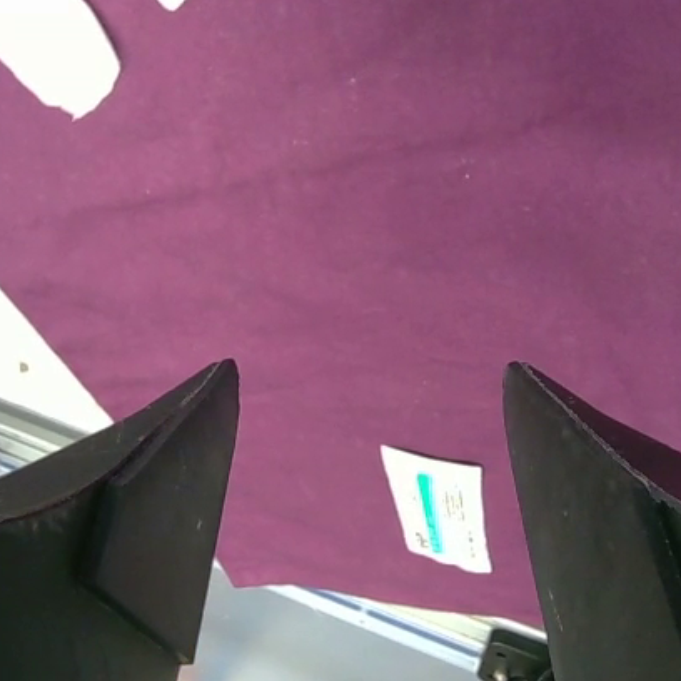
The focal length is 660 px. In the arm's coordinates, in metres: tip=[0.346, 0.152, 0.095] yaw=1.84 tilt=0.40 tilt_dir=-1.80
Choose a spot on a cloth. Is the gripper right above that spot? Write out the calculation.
Cloth: at (453, 132)
Going straight down, the gripper lands at: (462, 197)
Gap right in the picture ~ -0.004 m
Gap up in the picture ~ 0.022 m
Picture right, in the arm's axes = (cos(yaw), sin(yaw)) = (cos(1.84), sin(1.84)) = (-0.266, 0.964)
Picture up, in the arm's axes = (-sin(yaw), cos(yaw)) = (-0.964, -0.266)
Move = gap right * picture right + gap up * picture up = -0.004 * (-0.266, 0.964) + 0.022 * (-0.964, -0.266) = (-0.020, -0.010) m
Target = tip + move = (0.346, 0.152) + (-0.020, -0.010) = (0.326, 0.142) m
Distance to move = sqrt((-0.020)**2 + (-0.010)**2) = 0.022 m
Lined up (within 0.02 m)? 0.022 >= 0.02, so no
